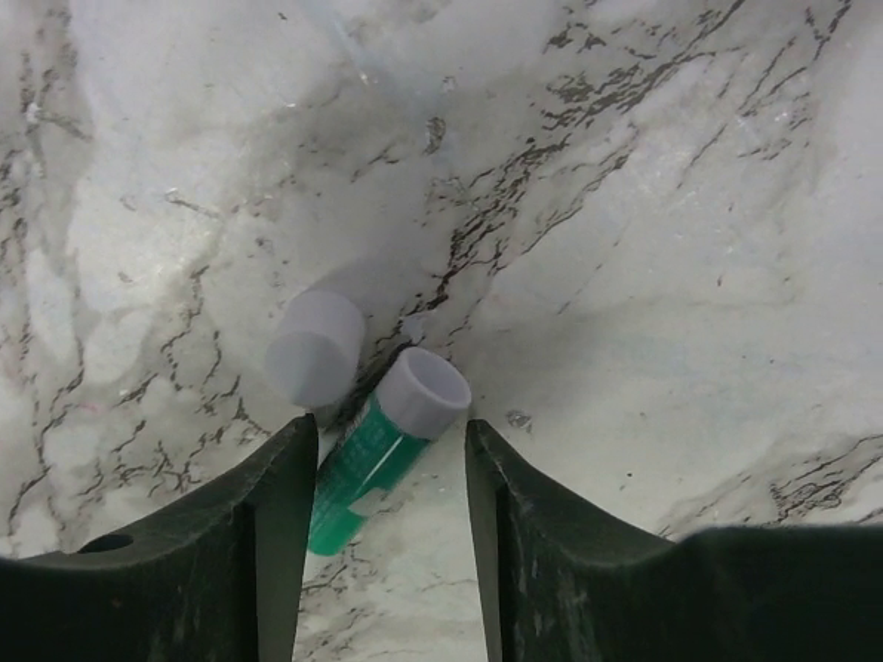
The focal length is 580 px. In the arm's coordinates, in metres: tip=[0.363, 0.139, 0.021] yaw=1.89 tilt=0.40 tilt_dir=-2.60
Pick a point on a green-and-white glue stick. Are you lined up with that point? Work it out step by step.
Green-and-white glue stick: pixel (417, 400)
Spot straight below the gripper: (390, 435)
Offset right in the image ~ 0.008 m
Offset up in the image ~ 0.019 m
Image right, in the arm's axes = (cos(yaw), sin(yaw)) = (cos(1.89), sin(1.89)) = (-0.314, 0.949)
Image up, in the arm's axes = (-sin(yaw), cos(yaw)) = (-0.949, -0.314)
Move = offset right * image right + offset up * image up = 0.008 * (-0.314, 0.949) + 0.019 * (-0.949, -0.314) = (-0.021, 0.002) m
New position = tip + move = (0.363, 0.139) + (-0.021, 0.002) = (0.342, 0.141) m
Length of the move = sqrt((-0.021)**2 + 0.002**2) = 0.021 m
Lined up (within 0.02 m)? 0.021 >= 0.02, so no
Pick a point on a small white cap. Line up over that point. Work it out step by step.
Small white cap: pixel (311, 359)
Spot straight below the gripper: (390, 435)
Offset right in the image ~ -0.013 m
Offset up in the image ~ 0.031 m
Image right, in the arm's axes = (cos(yaw), sin(yaw)) = (cos(1.89), sin(1.89)) = (-0.314, 0.949)
Image up, in the arm's axes = (-sin(yaw), cos(yaw)) = (-0.949, -0.314)
Move = offset right * image right + offset up * image up = -0.013 * (-0.314, 0.949) + 0.031 * (-0.949, -0.314) = (-0.025, -0.022) m
New position = tip + move = (0.363, 0.139) + (-0.025, -0.022) = (0.338, 0.117) m
Length of the move = sqrt((-0.025)**2 + (-0.022)**2) = 0.033 m
Lined up already (within 0.02 m)? 0.033 >= 0.02, so no
